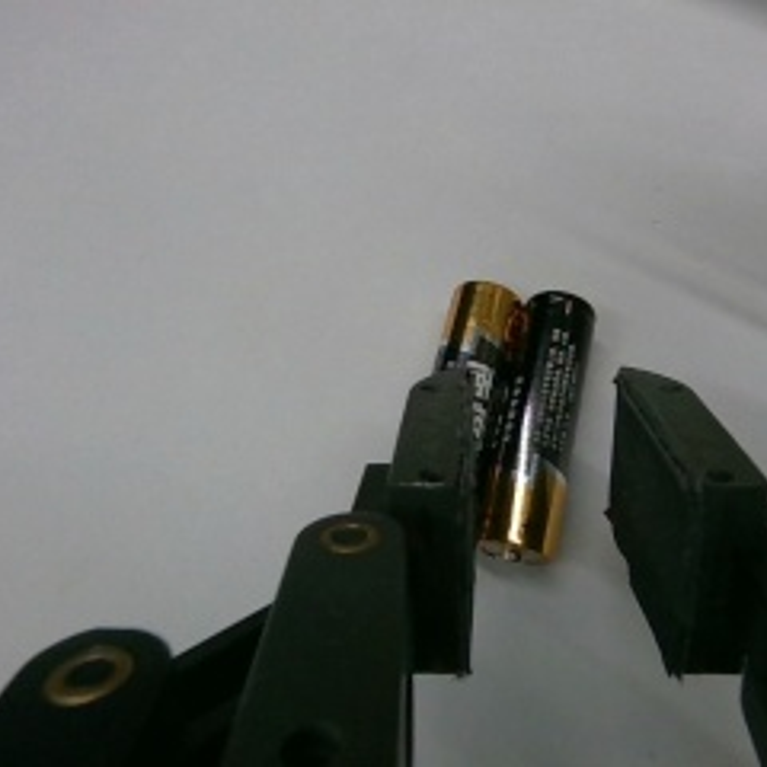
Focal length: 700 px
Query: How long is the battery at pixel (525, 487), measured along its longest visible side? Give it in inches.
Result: 2.0 inches.
